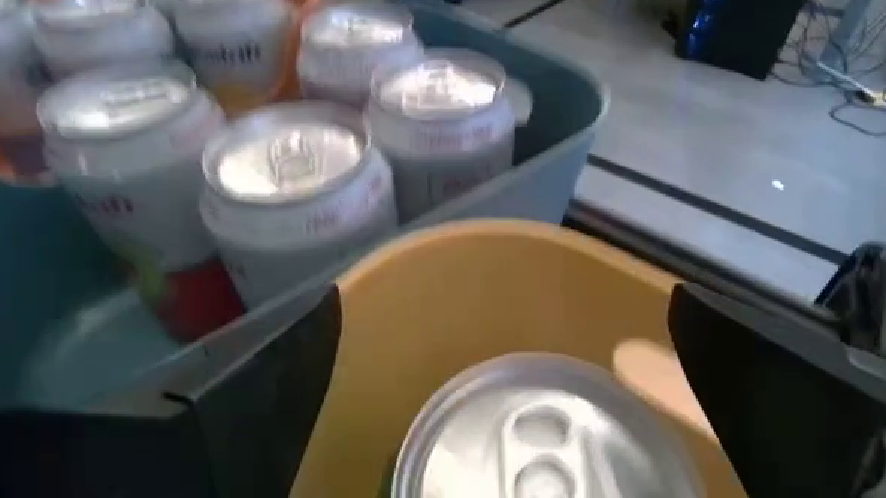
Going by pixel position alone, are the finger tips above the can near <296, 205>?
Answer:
No.
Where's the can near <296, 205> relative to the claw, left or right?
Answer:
left
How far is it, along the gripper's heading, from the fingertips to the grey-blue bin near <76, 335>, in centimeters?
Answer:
Around 11 cm forward.
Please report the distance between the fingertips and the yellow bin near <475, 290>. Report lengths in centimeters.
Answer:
Roughly 4 cm.
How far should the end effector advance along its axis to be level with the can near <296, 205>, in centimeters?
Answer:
4 cm along the approach axis.
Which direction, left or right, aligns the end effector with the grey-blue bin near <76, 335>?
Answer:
The answer is left.
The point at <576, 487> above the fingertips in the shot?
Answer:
No.
